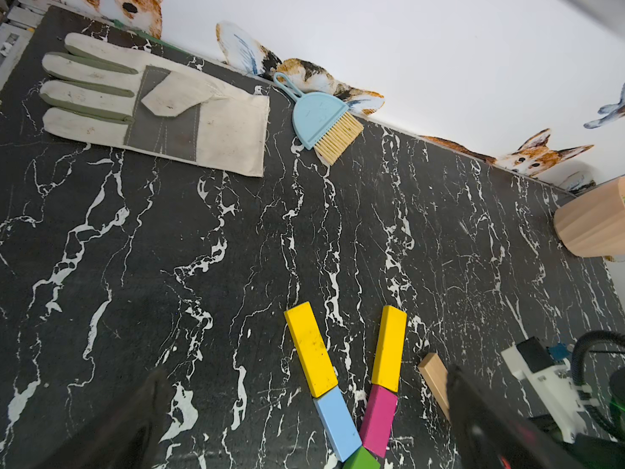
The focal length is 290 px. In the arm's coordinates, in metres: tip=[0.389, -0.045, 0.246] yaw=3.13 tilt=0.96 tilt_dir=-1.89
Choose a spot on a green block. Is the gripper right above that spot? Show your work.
Green block: at (362, 466)
Where the gripper would land: (219, 366)
Gap right in the picture ~ 0.149 m
Gap up in the picture ~ -0.087 m
Picture right, in the arm's axes = (cos(yaw), sin(yaw)) = (cos(3.13), sin(3.13)) = (-1.000, 0.012)
Picture up, in the arm's axes = (-sin(yaw), cos(yaw)) = (-0.012, -1.000)
Move = gap right * picture right + gap up * picture up = 0.149 * (-1.000, 0.012) + (-0.087) * (-0.012, -1.000) = (-0.148, 0.089) m
Goal = tip + move = (0.389, -0.045) + (-0.148, 0.089) = (0.241, 0.044) m
Length of the move = sqrt((-0.148)**2 + 0.089**2) = 0.173 m
Lined up (within 0.02 m)? 0.173 >= 0.02, so no
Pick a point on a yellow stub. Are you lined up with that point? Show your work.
Yellow stub: at (303, 326)
Where the gripper would land: (219, 366)
Gap right in the picture ~ 0.084 m
Gap up in the picture ~ 0.037 m
Picture right, in the arm's axes = (cos(yaw), sin(yaw)) = (cos(3.13), sin(3.13)) = (-1.000, 0.012)
Picture up, in the arm's axes = (-sin(yaw), cos(yaw)) = (-0.012, -1.000)
Move = gap right * picture right + gap up * picture up = 0.084 * (-1.000, 0.012) + 0.037 * (-0.012, -1.000) = (-0.084, -0.036) m
Goal = tip + move = (0.389, -0.045) + (-0.084, -0.036) = (0.305, -0.081) m
Length of the move = sqrt((-0.084)**2 + (-0.036)**2) = 0.091 m
Lined up (within 0.02 m)? 0.091 >= 0.02, so no
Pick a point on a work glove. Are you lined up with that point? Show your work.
Work glove: at (133, 101)
Where the gripper would land: (219, 366)
Gap right in the picture ~ -0.133 m
Gap up in the picture ~ 0.268 m
Picture right, in the arm's axes = (cos(yaw), sin(yaw)) = (cos(3.13), sin(3.13)) = (-1.000, 0.012)
Picture up, in the arm's axes = (-sin(yaw), cos(yaw)) = (-0.012, -1.000)
Move = gap right * picture right + gap up * picture up = -0.133 * (-1.000, 0.012) + 0.268 * (-0.012, -1.000) = (0.130, -0.270) m
Goal = tip + move = (0.389, -0.045) + (0.130, -0.270) = (0.519, -0.315) m
Length of the move = sqrt(0.130**2 + (-0.270)**2) = 0.300 m
Lined up (within 0.02 m)? 0.300 >= 0.02, so no
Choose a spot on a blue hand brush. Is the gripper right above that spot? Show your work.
Blue hand brush: at (325, 126)
Where the gripper would land: (219, 366)
Gap right in the picture ~ 0.120 m
Gap up in the picture ~ 0.316 m
Picture right, in the arm's axes = (cos(yaw), sin(yaw)) = (cos(3.13), sin(3.13)) = (-1.000, 0.012)
Picture up, in the arm's axes = (-sin(yaw), cos(yaw)) = (-0.012, -1.000)
Move = gap right * picture right + gap up * picture up = 0.120 * (-1.000, 0.012) + 0.316 * (-0.012, -1.000) = (-0.124, -0.315) m
Goal = tip + move = (0.389, -0.045) + (-0.124, -0.315) = (0.265, -0.360) m
Length of the move = sqrt((-0.124)**2 + (-0.315)**2) = 0.339 m
Lined up (within 0.02 m)? 0.339 >= 0.02, so no
